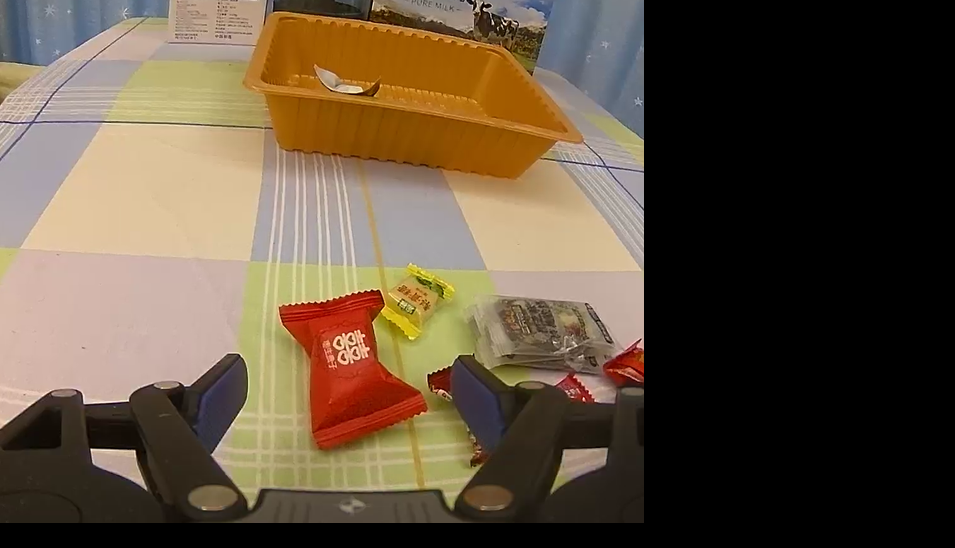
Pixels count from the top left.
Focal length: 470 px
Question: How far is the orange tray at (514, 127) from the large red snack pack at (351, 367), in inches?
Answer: About 9.5 inches, straight-line.

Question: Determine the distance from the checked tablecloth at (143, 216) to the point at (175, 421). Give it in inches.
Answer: 9.1 inches

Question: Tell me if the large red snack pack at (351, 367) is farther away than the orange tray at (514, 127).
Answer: No.

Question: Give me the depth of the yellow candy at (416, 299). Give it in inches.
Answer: Approximately 9.7 inches.

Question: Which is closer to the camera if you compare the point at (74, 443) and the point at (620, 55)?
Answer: The point at (74, 443) is in front.

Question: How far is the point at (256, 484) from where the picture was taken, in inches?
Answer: Roughly 6.7 inches from the viewpoint.

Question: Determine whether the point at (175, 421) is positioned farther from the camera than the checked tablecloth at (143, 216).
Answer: No.

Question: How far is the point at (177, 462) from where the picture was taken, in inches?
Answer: About 2.7 inches.

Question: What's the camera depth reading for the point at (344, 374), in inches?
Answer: 7.5 inches.

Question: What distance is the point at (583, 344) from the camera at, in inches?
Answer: Depth: 8.6 inches.

